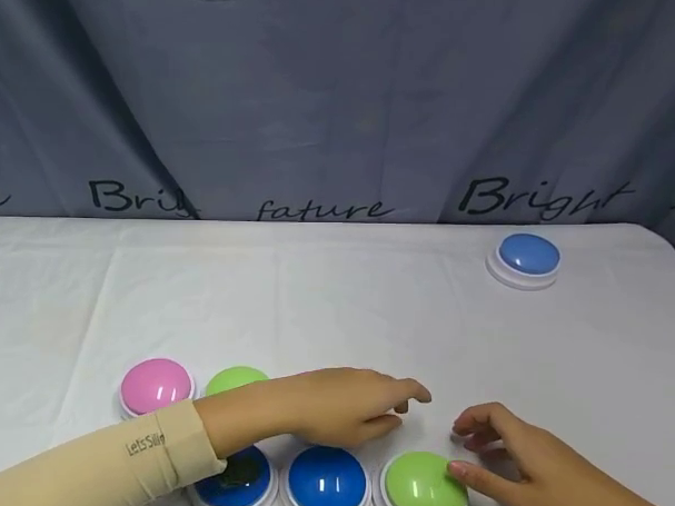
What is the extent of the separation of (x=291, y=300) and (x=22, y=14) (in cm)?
43.6

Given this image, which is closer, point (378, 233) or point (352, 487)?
point (352, 487)

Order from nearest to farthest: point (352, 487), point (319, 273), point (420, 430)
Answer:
point (352, 487) < point (420, 430) < point (319, 273)

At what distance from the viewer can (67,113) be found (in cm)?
60.3

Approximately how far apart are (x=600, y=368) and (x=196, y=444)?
1.551ft

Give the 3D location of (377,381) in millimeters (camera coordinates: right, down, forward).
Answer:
(35, 126, 465)

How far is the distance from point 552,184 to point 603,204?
0.089 meters

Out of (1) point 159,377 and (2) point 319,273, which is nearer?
(1) point 159,377

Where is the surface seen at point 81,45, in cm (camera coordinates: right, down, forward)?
(-26.2, -23.7, 53.1)

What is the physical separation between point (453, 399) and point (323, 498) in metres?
0.186

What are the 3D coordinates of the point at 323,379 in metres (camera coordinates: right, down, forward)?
(-0.012, 0.121, 0.451)

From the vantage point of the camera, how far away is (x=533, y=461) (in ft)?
1.451

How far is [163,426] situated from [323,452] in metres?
0.199

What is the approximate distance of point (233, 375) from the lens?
55.3 cm

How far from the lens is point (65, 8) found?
50.1cm

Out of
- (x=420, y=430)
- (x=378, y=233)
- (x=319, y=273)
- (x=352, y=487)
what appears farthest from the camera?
(x=378, y=233)

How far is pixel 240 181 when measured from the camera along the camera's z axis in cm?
70.3

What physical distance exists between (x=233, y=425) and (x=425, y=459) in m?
0.209

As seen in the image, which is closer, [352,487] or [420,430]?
[352,487]

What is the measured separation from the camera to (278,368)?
22.49 inches

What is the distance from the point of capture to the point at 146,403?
0.511 m

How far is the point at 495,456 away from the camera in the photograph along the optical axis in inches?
21.14

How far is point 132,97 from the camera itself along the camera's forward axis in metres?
0.580
